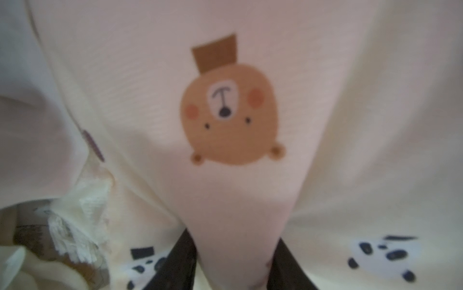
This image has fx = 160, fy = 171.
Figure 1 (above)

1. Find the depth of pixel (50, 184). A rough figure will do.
around 0.11 m
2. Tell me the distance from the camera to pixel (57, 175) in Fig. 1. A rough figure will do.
around 0.11 m
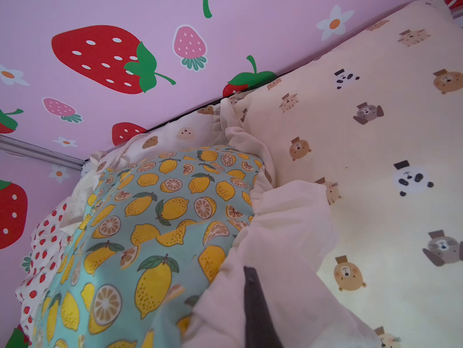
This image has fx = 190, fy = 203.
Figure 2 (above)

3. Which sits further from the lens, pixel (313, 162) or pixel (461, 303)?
pixel (313, 162)
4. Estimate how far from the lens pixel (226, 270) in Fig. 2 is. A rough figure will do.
around 0.09 m
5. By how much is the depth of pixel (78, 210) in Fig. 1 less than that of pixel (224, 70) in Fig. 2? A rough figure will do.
0.34 m
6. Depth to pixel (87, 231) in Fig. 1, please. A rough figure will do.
around 0.12 m
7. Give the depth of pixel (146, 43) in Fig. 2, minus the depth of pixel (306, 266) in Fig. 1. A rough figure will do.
0.29 m
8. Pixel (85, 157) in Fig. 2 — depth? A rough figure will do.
around 0.77 m
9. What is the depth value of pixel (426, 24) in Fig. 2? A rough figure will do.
around 0.26 m
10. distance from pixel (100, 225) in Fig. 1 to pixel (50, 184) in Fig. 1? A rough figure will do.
around 0.04 m
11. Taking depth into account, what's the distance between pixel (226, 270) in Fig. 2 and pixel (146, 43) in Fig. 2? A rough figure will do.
around 0.45 m
